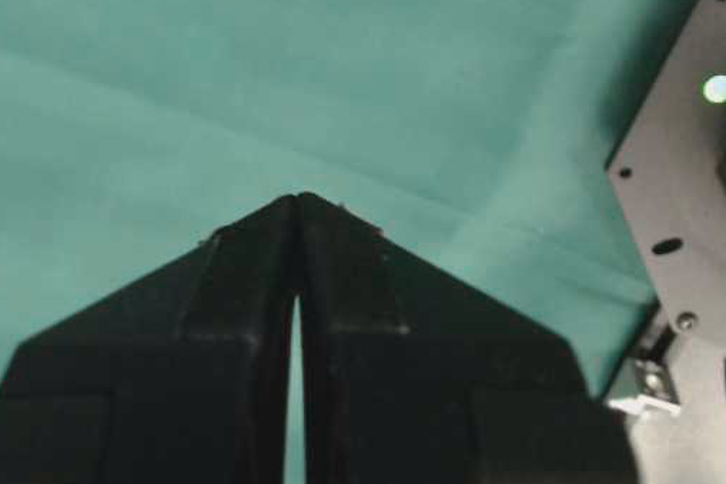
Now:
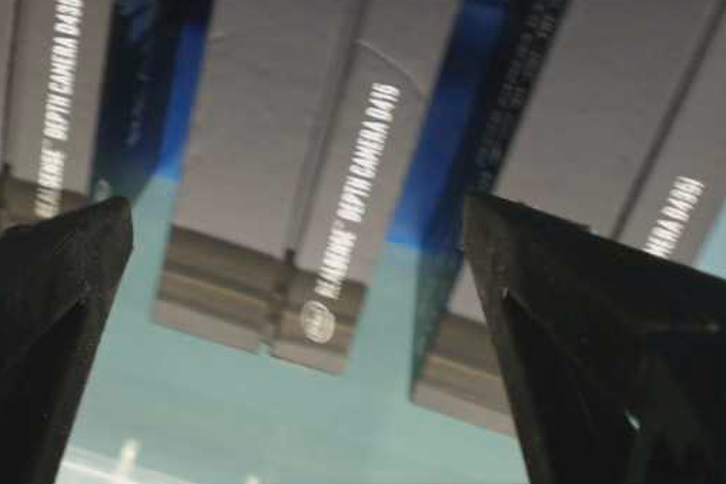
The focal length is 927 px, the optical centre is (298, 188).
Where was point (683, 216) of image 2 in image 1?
out of view
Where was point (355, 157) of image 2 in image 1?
out of view
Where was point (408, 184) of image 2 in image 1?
out of view
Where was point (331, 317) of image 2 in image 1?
out of view
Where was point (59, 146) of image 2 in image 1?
out of view
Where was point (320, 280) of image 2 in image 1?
out of view
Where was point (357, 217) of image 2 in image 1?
out of view
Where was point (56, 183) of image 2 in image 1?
out of view
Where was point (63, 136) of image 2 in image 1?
out of view
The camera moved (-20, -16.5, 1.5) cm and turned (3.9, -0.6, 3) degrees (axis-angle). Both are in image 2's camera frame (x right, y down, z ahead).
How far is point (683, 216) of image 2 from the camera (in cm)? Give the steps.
Same point in image 1: out of view, so can't triangulate
Estimated depth ≈ 21.6 cm
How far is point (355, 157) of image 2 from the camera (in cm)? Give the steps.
Same point in image 1: out of view, so can't triangulate
Estimated depth ≈ 22.5 cm
